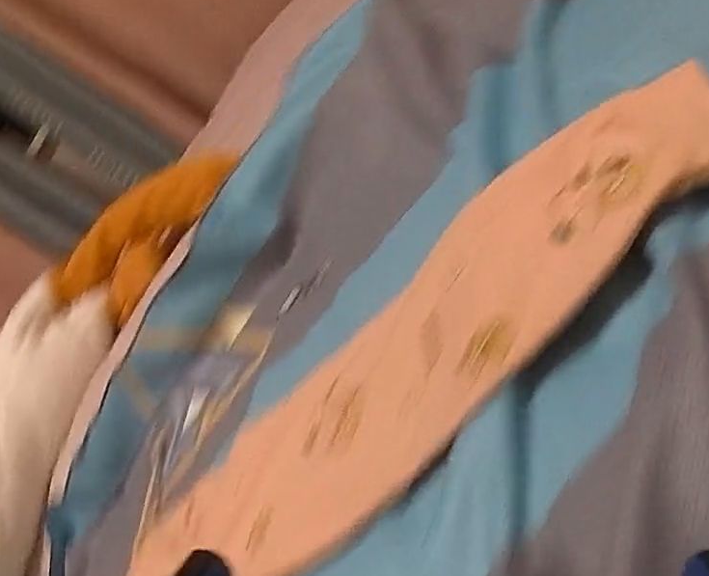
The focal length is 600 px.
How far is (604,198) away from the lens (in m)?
0.23

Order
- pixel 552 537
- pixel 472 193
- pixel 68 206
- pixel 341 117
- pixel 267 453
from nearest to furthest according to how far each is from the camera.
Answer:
pixel 552 537
pixel 472 193
pixel 267 453
pixel 341 117
pixel 68 206

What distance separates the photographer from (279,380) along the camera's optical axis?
1.333 ft

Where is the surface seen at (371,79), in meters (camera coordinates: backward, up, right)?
(-0.461, 0.169, 0.009)

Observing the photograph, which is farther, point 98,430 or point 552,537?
point 98,430

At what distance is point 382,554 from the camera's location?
0.23 meters

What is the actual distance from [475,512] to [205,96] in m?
1.20

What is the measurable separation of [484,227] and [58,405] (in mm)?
615

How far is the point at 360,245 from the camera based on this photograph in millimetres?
421

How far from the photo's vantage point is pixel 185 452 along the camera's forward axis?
496 millimetres

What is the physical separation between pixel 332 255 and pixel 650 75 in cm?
26.5

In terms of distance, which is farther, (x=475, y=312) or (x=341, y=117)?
(x=341, y=117)

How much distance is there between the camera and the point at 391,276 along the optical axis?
0.36 m

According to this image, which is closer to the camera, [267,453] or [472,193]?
[472,193]

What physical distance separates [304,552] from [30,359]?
1.902 ft

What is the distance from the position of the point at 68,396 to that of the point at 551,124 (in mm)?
651

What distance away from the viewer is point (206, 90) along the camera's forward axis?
3.978 ft

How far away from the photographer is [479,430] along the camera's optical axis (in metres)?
0.22

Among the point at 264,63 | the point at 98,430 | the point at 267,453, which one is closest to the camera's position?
the point at 267,453

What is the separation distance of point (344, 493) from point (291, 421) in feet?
0.32

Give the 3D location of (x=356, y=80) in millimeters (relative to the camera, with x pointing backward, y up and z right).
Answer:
(-471, 172, -4)

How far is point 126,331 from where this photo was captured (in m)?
0.60

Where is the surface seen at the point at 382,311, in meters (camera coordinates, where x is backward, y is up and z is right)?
(-0.343, -0.013, 0.016)
